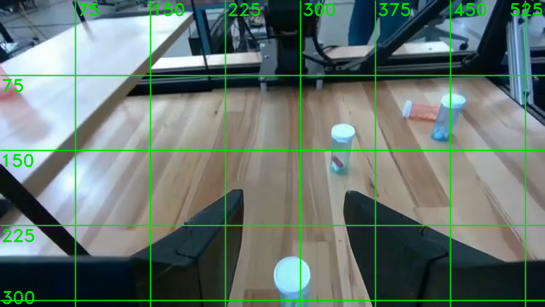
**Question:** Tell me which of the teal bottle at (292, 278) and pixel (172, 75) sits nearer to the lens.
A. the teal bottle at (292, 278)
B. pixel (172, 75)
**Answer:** A.

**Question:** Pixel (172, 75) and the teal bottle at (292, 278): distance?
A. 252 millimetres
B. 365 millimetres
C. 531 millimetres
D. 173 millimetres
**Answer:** C.

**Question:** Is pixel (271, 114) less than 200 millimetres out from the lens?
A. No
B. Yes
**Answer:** A.

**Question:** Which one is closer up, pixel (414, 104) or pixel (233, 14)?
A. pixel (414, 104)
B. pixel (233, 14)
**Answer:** A.

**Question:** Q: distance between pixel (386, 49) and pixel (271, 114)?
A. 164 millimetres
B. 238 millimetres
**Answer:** B.

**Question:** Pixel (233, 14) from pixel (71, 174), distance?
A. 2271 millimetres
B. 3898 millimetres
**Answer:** A.

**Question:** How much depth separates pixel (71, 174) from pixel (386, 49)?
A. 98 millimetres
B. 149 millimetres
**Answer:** A.

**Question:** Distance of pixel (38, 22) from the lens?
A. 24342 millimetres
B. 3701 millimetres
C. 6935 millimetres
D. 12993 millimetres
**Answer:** B.

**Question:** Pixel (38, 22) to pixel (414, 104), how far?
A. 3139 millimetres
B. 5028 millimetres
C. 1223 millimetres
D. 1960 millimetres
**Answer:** B.

